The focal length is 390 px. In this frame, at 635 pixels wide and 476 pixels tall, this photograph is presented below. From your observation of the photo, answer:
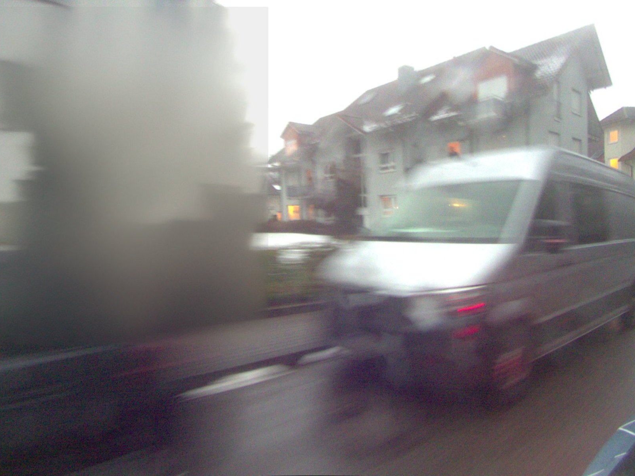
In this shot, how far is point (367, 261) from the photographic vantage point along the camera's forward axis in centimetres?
400

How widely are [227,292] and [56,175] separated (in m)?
5.49

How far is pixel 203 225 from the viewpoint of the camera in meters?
10.6

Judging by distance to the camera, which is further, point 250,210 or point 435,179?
point 250,210

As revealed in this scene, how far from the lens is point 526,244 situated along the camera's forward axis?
3639 millimetres

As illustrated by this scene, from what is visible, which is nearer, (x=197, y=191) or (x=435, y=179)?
(x=435, y=179)

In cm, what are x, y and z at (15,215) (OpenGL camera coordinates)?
(-633, 46, -822)

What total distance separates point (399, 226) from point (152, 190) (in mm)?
7178

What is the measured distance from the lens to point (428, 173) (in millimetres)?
5153

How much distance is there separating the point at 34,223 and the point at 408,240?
8148mm

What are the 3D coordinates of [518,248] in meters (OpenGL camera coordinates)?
(1.82, -0.10, -3.56)

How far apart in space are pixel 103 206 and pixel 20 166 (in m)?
1.74

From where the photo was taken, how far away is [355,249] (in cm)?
438

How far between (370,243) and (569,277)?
2103mm

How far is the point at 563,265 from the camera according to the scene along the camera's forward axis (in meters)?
4.23

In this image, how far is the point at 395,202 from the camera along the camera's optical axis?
17.1 ft

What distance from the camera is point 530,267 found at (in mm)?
3668

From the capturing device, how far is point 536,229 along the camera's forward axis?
12.3 feet

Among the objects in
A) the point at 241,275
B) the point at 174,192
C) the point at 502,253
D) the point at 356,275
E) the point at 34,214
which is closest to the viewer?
the point at 502,253

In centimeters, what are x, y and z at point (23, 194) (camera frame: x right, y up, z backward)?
(-616, 87, -822)

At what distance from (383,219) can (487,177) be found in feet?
4.40

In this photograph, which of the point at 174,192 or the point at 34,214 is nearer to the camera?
the point at 34,214

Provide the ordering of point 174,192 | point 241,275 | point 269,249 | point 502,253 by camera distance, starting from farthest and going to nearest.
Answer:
point 174,192 → point 269,249 → point 241,275 → point 502,253
